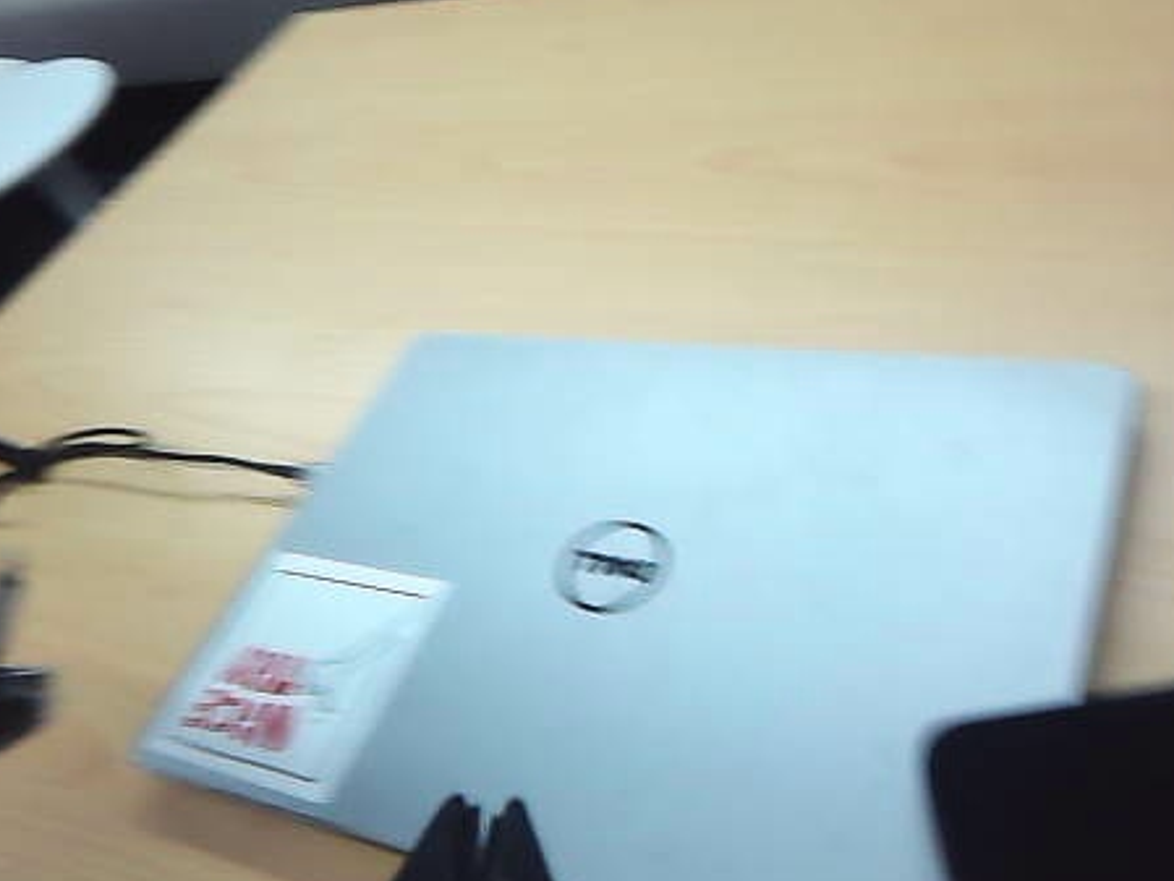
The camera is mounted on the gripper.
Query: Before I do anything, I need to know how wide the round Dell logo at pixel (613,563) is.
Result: Best guess: 1.7 inches.
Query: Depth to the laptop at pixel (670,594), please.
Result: 16.4 inches or so.
